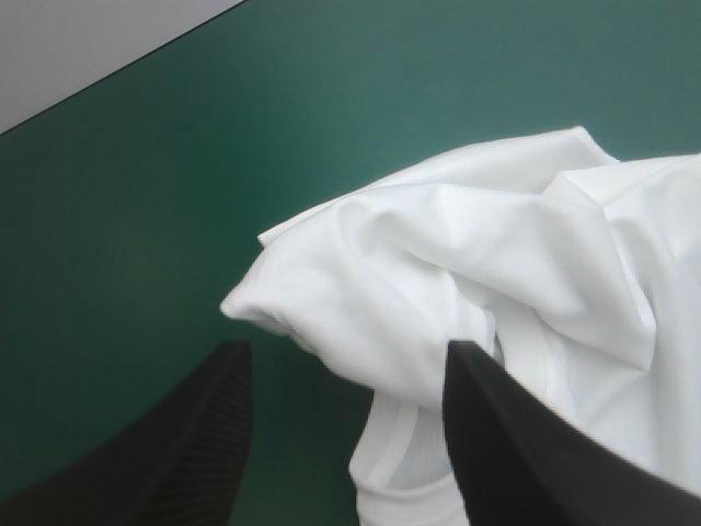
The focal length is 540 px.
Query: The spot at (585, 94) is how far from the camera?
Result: 32.4 cm
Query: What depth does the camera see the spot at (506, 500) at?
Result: 8.1 cm
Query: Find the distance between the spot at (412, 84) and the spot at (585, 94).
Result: 10.3 cm
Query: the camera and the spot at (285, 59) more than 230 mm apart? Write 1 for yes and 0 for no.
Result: 1
